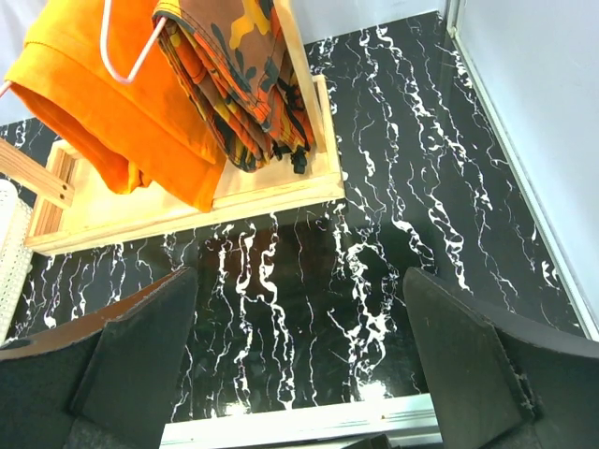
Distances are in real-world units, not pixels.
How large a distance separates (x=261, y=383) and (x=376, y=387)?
0.154m

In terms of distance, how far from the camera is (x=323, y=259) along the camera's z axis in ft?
1.821

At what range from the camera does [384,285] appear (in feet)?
1.698

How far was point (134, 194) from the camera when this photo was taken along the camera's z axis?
0.691m

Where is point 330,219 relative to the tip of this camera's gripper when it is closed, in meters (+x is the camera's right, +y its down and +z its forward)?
(0.046, -0.034, 0.433)

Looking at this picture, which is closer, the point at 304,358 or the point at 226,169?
the point at 304,358

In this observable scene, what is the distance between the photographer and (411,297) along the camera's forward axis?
0.461 ft

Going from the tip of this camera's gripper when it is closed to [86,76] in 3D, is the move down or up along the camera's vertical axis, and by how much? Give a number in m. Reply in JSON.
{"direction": "up", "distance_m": 0.174}

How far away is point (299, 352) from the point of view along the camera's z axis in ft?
1.650

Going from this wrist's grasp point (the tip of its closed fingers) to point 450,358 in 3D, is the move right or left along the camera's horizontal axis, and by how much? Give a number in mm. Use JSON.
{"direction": "right", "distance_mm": 43}

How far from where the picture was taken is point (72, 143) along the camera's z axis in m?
0.415

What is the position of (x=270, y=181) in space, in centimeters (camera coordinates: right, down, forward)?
(-5.6, -8.2, 63.3)

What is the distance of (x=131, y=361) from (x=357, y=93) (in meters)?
0.678

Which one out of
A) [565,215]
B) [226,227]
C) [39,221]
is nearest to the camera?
[565,215]

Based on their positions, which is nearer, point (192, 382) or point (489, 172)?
point (192, 382)

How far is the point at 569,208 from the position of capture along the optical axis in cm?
46.6

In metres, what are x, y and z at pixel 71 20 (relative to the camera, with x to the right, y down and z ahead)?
(-0.228, -0.206, 0.357)

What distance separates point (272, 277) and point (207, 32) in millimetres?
344

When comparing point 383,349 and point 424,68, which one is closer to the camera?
point 383,349

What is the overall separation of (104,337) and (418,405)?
45.0 cm

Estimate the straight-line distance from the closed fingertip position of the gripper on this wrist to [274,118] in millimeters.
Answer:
346

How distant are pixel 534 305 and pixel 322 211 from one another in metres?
0.320

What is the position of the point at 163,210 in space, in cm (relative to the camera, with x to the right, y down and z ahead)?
(-23.1, -3.1, 60.4)

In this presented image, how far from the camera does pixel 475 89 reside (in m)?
0.632

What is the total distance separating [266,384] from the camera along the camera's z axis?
0.494 meters

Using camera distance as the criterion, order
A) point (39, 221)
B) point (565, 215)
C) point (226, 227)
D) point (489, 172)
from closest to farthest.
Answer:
1. point (565, 215)
2. point (489, 172)
3. point (226, 227)
4. point (39, 221)

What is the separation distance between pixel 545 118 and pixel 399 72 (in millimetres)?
288
